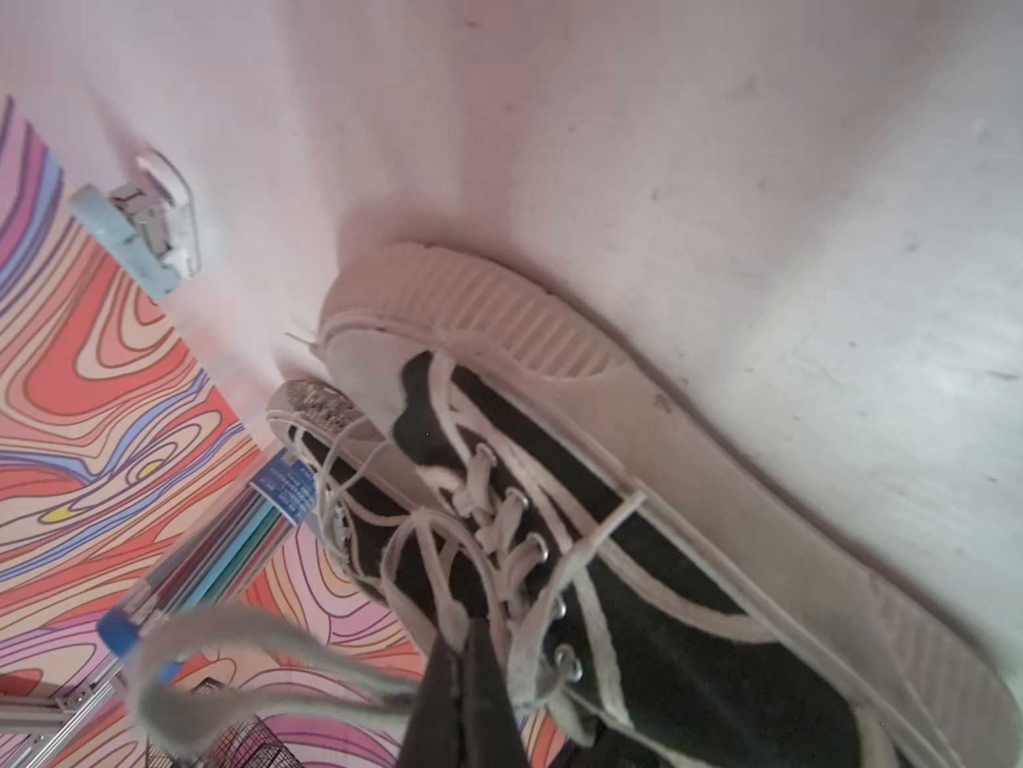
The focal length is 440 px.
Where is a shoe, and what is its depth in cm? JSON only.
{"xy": [705, 626], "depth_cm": 11.1}
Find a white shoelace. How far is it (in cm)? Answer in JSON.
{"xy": [495, 557], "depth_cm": 15.8}
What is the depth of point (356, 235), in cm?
18.0
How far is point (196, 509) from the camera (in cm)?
75.3
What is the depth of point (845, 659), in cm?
11.0
